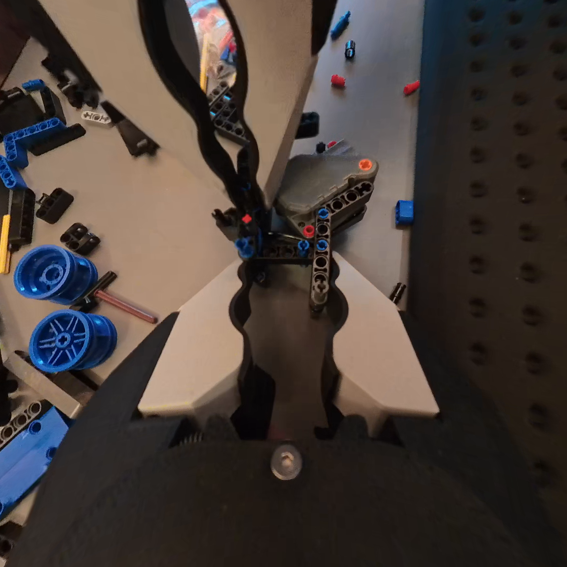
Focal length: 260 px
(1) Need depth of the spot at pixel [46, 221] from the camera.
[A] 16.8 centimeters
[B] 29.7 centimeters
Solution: [A]
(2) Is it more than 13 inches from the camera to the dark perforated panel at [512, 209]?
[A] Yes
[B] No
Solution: [B]
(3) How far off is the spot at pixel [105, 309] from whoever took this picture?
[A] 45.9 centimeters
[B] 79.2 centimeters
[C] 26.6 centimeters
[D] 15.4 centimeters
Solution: [D]
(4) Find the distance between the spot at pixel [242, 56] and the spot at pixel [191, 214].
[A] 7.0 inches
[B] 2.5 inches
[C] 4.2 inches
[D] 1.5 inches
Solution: [C]
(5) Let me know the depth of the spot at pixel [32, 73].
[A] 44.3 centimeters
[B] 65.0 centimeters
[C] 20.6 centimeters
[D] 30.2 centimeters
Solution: [C]
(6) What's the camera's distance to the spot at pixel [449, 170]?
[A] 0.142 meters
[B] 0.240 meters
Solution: [A]
